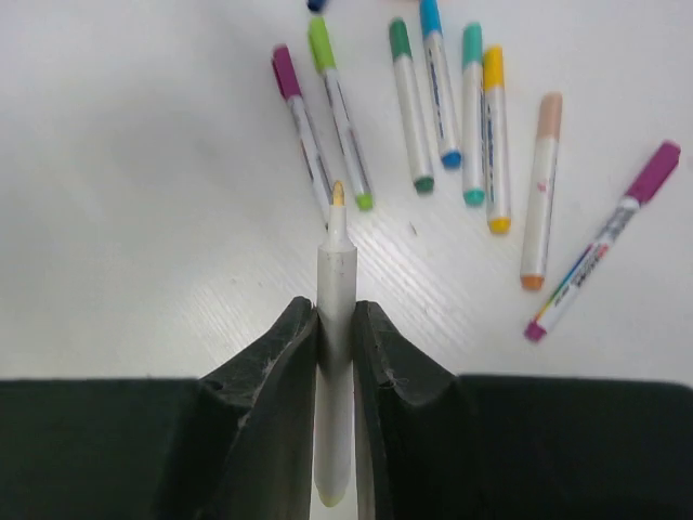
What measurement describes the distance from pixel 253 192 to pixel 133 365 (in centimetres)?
13.5

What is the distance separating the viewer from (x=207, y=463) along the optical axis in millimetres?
36

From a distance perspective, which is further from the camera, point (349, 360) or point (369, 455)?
point (349, 360)

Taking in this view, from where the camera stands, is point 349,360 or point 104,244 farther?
point 104,244

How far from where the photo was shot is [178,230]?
0.933ft

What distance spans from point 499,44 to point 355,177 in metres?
0.13

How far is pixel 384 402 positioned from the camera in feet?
0.20

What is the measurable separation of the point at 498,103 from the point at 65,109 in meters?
0.31

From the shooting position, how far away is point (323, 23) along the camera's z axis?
0.29 m

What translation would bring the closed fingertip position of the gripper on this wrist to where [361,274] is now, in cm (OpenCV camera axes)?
(1.3, -0.8, 11.2)

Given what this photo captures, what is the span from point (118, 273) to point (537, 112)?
0.29m

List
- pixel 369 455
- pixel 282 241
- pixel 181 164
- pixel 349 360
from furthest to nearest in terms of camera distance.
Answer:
pixel 181 164, pixel 282 241, pixel 349 360, pixel 369 455

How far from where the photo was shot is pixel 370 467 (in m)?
0.07

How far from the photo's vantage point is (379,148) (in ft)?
0.91

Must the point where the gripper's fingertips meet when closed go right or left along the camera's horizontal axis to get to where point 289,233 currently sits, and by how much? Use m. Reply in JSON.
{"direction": "left", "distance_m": 0.032}

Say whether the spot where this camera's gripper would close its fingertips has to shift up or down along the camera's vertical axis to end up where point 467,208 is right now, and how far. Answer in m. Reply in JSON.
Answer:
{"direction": "up", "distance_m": 0.048}

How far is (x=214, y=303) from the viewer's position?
0.27 meters

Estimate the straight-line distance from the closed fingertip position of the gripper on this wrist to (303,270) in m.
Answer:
0.12

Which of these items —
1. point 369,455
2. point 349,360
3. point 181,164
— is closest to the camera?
point 369,455

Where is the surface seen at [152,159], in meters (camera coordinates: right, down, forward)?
(-0.135, -0.068, 0.298)

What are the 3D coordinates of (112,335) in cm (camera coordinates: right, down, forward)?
(-15.1, 5.1, 27.5)

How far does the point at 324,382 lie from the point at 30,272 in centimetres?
26.7

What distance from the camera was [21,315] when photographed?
28.7cm

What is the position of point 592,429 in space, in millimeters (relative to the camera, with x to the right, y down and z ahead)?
(18, 13, 31)

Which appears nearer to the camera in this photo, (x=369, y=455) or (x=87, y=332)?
(x=369, y=455)

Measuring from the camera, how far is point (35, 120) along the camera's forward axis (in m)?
0.32

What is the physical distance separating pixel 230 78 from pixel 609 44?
0.26 metres
